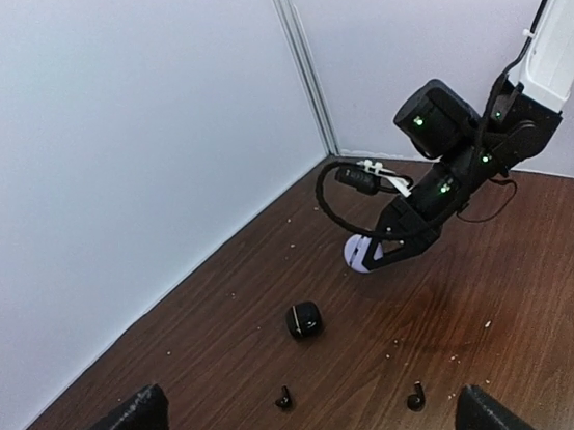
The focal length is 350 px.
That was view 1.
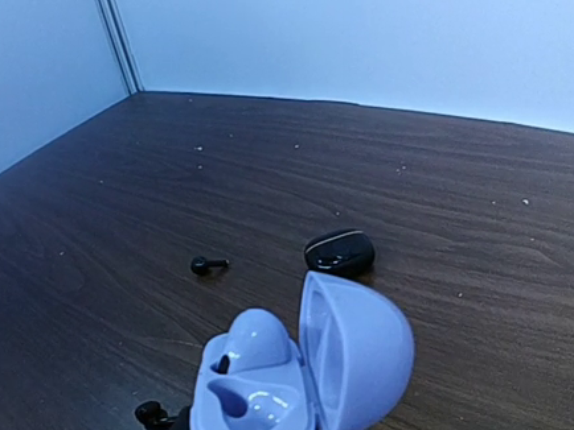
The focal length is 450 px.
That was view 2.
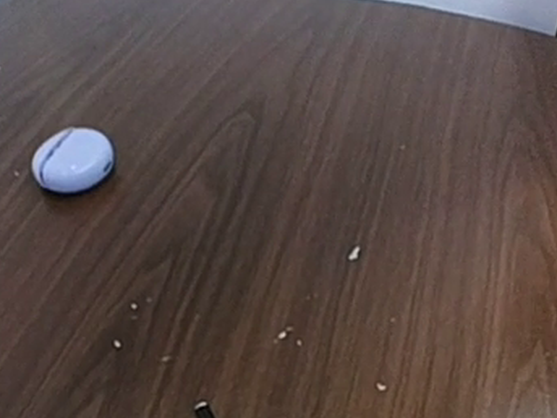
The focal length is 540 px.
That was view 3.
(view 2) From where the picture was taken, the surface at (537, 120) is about 20 inches away.
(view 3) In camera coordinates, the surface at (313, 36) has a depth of 18 inches.
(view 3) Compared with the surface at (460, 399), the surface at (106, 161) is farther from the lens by 4 inches.
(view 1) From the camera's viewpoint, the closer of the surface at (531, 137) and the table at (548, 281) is the surface at (531, 137).
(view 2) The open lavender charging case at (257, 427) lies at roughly 3 inches from the camera.
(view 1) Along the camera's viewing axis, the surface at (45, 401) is 19 inches out.
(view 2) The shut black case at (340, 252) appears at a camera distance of 14 inches.
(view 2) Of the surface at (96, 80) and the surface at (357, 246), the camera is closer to the surface at (357, 246).
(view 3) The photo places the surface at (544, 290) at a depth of 10 inches.
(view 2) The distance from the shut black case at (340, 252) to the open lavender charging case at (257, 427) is 11 inches.
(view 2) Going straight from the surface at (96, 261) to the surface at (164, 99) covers 18 inches.
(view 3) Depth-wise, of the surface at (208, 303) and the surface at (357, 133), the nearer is the surface at (208, 303).
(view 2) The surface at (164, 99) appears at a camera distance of 32 inches.
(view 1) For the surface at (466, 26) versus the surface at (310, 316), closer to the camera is the surface at (310, 316).
